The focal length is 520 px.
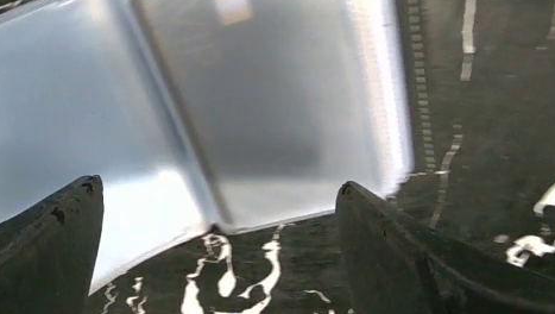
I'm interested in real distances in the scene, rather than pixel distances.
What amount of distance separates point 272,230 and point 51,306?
109mm

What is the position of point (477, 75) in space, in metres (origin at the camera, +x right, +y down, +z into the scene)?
(0.066, -0.027, 0.178)

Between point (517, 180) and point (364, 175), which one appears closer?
point (364, 175)

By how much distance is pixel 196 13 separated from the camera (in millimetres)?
133

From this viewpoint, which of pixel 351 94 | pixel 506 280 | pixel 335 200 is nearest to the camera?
pixel 506 280

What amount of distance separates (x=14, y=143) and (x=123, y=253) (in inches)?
2.26

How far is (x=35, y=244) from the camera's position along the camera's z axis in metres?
0.095

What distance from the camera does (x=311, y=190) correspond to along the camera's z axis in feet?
0.561

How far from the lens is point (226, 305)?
225 mm

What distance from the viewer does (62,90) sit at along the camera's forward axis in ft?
0.458

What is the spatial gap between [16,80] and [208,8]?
0.185 feet

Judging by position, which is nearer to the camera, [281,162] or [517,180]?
[281,162]

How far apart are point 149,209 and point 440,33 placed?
0.363ft

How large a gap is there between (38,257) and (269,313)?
0.150m

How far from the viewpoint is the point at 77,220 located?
0.122 metres

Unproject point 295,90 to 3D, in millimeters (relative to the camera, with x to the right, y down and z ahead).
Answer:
(5, -19, 149)

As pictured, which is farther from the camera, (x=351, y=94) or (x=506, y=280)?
(x=351, y=94)

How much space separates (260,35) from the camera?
138 millimetres

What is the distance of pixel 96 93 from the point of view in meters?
0.143

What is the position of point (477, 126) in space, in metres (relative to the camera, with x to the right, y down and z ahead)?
(0.070, -0.011, 0.190)

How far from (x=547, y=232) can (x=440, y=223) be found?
4.9cm

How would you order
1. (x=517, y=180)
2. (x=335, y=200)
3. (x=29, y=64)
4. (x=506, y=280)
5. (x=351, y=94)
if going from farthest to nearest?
(x=517, y=180) → (x=335, y=200) → (x=351, y=94) → (x=29, y=64) → (x=506, y=280)

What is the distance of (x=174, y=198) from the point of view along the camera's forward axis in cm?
17.2
